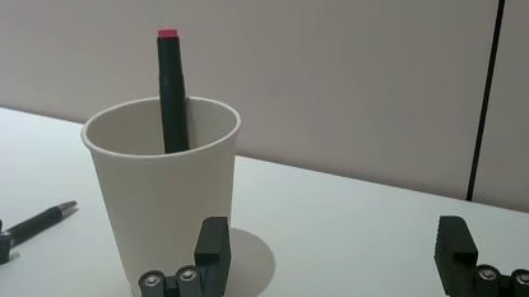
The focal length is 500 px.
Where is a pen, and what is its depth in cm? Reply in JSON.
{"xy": [51, 216], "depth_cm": 38.1}
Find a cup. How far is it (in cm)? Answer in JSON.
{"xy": [159, 195], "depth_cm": 26.0}
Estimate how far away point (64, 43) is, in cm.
53.7
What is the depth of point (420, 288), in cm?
32.8
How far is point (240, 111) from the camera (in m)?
0.488
